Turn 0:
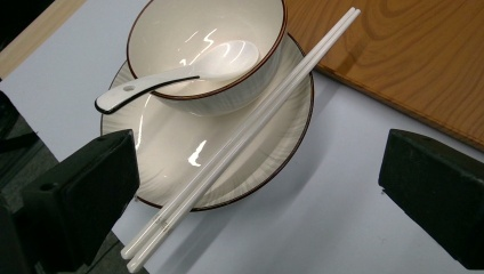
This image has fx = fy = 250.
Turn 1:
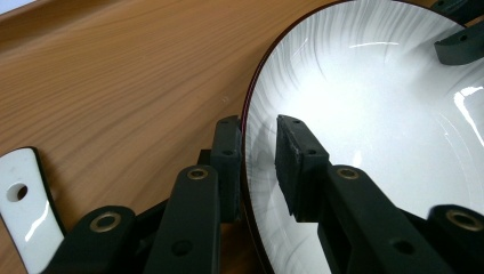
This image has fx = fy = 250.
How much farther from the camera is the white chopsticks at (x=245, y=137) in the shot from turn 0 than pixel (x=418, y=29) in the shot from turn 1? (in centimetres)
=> 4.7
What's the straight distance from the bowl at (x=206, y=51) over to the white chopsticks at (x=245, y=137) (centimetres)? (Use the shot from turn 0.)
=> 8.9
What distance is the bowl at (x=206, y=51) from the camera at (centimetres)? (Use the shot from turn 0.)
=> 21.7
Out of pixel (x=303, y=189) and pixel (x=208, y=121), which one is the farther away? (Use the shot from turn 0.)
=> pixel (x=208, y=121)
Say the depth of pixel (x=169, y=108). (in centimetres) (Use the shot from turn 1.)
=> 12.1
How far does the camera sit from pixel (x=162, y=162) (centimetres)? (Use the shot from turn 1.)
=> 11.2
